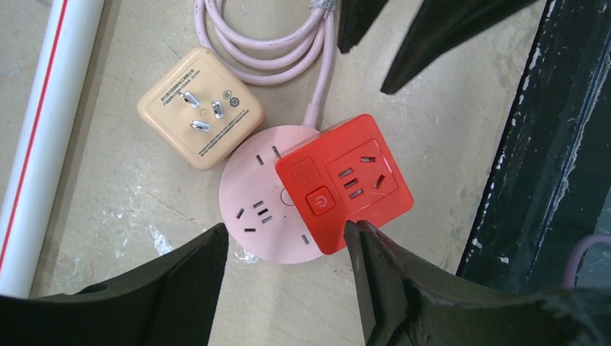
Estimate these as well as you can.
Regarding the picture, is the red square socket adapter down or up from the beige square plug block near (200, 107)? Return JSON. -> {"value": "down"}
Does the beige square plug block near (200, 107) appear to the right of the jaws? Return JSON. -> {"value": false}
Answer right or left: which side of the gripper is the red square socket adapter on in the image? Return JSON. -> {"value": "right"}
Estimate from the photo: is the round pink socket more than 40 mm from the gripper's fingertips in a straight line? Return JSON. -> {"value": true}
